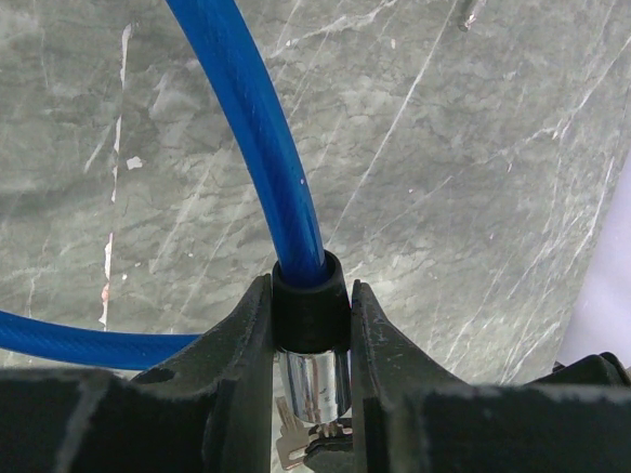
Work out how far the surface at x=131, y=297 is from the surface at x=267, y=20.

Around 16.5 centimeters, point to point.

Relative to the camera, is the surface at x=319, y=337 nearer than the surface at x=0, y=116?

Yes

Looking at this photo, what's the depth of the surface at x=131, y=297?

Approximately 25.6 centimeters.

